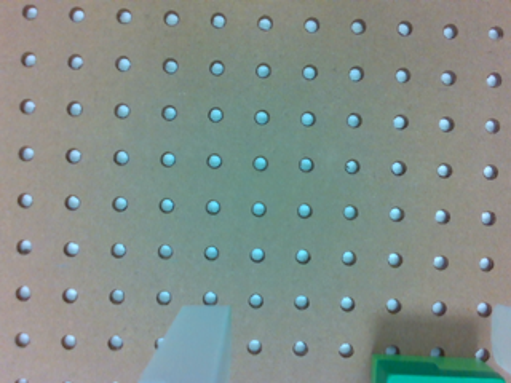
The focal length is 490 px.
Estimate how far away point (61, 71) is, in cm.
26.7
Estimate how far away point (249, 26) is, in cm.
26.8
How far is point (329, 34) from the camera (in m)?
0.269
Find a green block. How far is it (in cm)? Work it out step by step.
Location: (435, 369)
Opposite edges: (371, 368), (491, 368)
Size in the image = 491 - 371 = 120 px
Physical size ~ 6.1 cm
Depth = focal length * physical size / size in the image = 490 * 6.1 / 120 = 24.9 cm
